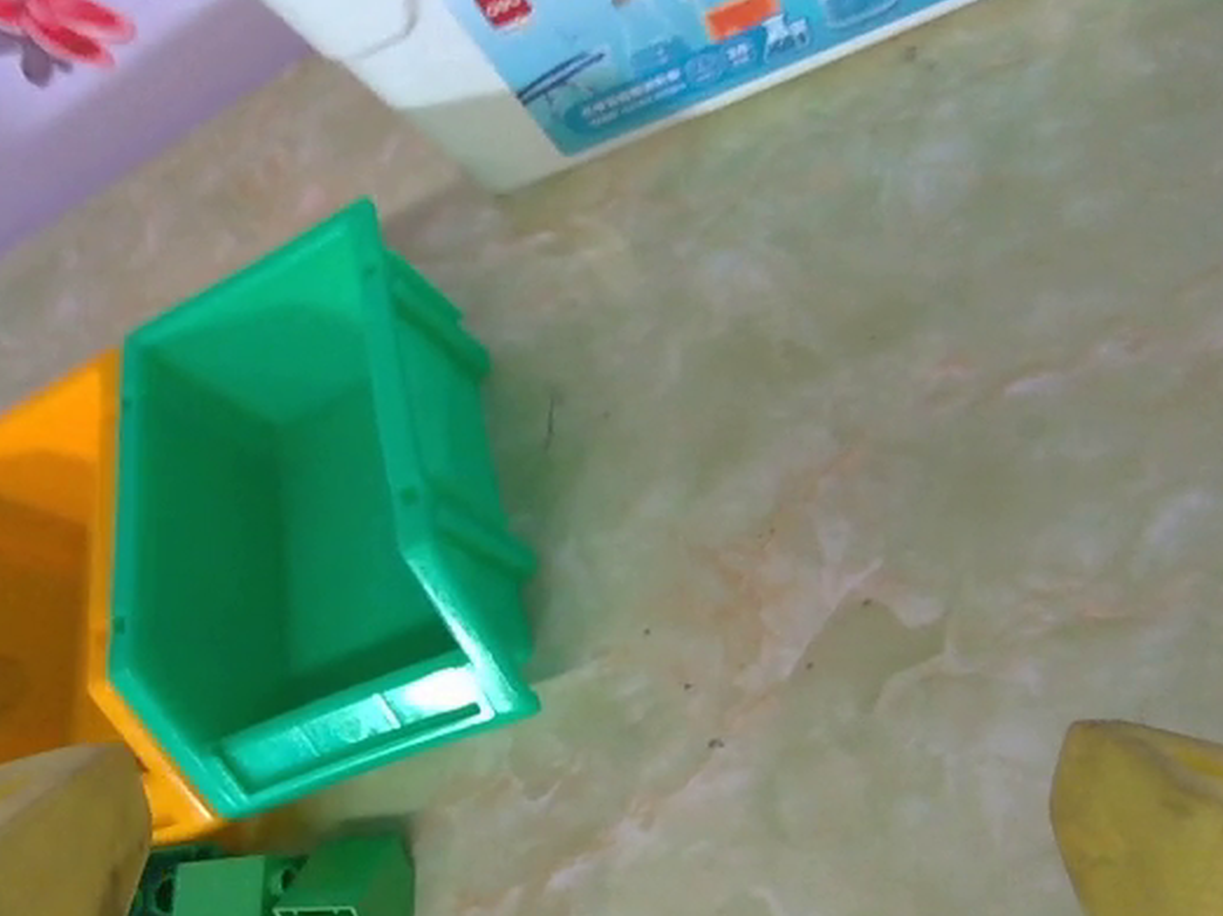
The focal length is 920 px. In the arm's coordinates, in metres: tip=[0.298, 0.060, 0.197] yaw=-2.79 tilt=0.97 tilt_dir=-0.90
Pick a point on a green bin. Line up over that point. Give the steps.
Green bin: at (294, 514)
Going straight down, the gripper lands at: (895, 835)
Offset right in the picture ≈ -0.222 m
Offset up in the picture ≈ 0.133 m
Picture right, in the arm's axes = (cos(yaw), sin(yaw)) = (cos(-2.79), sin(-2.79)) = (-0.939, -0.344)
Picture up, in the arm's axes = (-sin(yaw), cos(yaw)) = (0.344, -0.939)
Move = offset right × picture right + offset up × picture up = -0.222 × (-0.939, -0.344) + 0.133 × (0.344, -0.939) = (0.254, -0.049) m
Target = tip + move = (0.298, 0.060) + (0.254, -0.049) = (0.552, 0.011) m
Length of the move = √(0.254² + (-0.049)²) = 0.259 m
Lined up before the move (within 0.02 m)? 0.259 ≥ 0.02, so no
